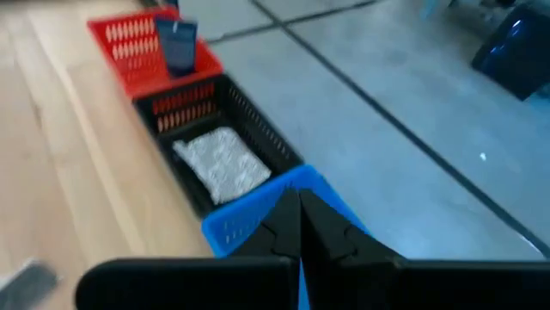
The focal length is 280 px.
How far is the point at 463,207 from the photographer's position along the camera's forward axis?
4.510 ft

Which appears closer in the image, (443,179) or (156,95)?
(156,95)

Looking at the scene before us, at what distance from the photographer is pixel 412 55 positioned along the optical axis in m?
2.130

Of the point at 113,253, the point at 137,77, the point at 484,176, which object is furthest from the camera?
the point at 484,176

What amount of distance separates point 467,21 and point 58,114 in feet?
10.843

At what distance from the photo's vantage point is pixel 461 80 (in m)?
2.036

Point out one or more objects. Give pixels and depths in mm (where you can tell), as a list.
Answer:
- clear packet (221, 164)
- navy tube (178, 45): 310 mm

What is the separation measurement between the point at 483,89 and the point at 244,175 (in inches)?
92.67

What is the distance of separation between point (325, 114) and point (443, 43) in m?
1.505

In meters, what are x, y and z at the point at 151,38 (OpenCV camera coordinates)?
(-0.175, -0.164, 0.399)

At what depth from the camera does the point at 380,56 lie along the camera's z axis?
6.712 feet

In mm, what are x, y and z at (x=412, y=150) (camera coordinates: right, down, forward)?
(770, -15, 1538)

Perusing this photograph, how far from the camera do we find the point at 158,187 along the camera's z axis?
290 mm

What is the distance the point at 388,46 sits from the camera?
215.4cm

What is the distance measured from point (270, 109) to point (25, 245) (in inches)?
53.17

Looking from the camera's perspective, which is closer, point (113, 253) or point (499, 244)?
point (113, 253)

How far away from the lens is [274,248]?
0.203 ft

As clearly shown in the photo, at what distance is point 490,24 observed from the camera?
2452 millimetres
